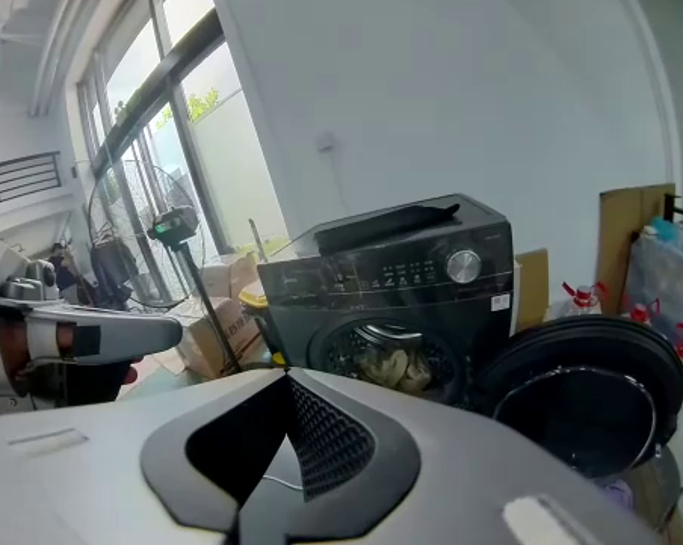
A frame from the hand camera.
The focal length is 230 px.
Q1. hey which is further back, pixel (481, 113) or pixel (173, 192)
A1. That's pixel (173, 192).

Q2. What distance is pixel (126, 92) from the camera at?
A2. 1.49 m or so.

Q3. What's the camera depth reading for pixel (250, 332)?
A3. I'd say 1.52 m.

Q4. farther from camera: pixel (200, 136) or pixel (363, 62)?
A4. I think pixel (200, 136).

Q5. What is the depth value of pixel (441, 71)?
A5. Roughly 0.80 m from the viewpoint.

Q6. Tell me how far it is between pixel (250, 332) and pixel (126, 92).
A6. Straight line: 3.20 m.

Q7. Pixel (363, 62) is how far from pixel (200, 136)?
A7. Just about 1.53 m.

